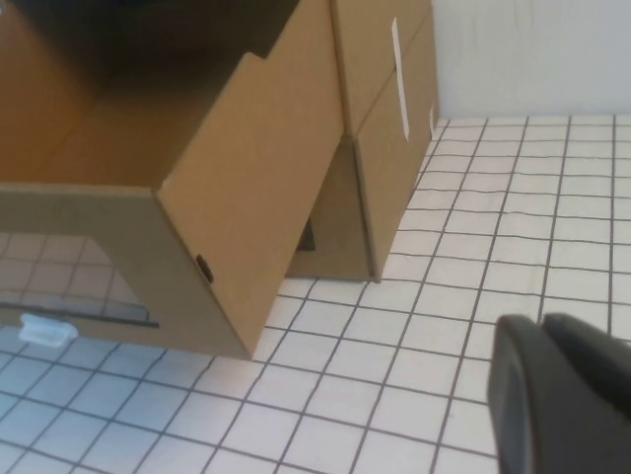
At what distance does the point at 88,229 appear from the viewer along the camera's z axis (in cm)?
29.0

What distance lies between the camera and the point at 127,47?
2.002ft

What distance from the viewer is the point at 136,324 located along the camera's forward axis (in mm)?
355

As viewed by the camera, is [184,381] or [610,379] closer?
[610,379]

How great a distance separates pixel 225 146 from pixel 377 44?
0.25 metres

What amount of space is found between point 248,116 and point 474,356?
0.24 metres

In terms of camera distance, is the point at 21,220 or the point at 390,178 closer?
the point at 21,220

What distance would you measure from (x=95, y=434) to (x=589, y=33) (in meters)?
0.63

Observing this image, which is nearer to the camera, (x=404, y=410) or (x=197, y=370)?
(x=404, y=410)

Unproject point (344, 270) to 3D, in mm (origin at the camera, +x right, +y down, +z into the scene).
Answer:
(33, 24, 534)

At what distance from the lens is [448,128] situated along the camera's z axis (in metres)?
0.76

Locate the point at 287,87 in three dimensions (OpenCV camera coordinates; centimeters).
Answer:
(-1.2, -9.4, 35.8)

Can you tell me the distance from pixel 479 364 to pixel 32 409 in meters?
0.35

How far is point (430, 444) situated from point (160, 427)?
194mm

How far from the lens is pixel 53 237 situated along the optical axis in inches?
12.33

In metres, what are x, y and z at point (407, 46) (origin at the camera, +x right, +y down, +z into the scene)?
(0.099, -0.195, 0.593)

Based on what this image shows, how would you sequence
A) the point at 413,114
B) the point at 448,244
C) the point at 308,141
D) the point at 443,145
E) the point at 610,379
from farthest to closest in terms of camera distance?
the point at 443,145
the point at 413,114
the point at 448,244
the point at 308,141
the point at 610,379

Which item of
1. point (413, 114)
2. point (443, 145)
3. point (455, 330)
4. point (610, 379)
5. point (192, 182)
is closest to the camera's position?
point (610, 379)

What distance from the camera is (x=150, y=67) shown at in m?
0.61

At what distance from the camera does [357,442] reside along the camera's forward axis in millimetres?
390

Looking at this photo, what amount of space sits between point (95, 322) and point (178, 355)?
0.426 ft

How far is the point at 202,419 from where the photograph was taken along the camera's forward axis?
435 millimetres

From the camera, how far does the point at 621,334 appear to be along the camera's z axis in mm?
424
